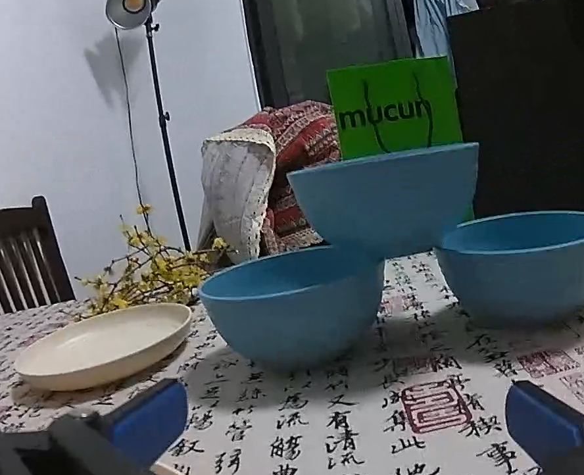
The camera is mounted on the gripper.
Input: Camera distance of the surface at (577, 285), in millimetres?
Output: 299 mm
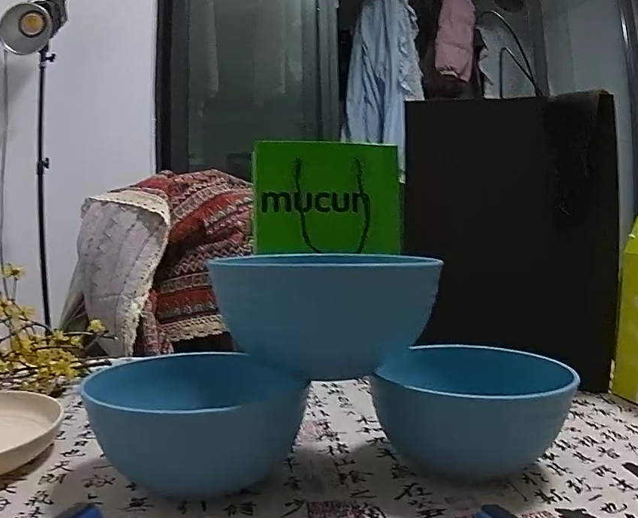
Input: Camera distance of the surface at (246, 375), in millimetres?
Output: 395 mm
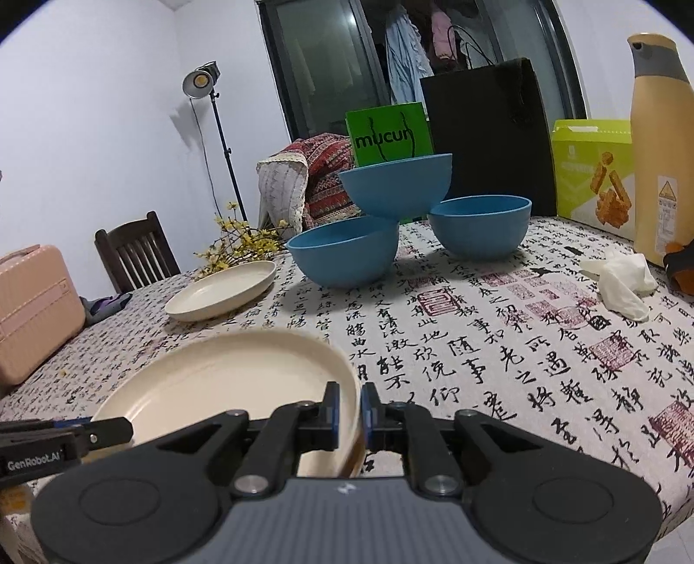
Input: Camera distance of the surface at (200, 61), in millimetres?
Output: 1419 mm
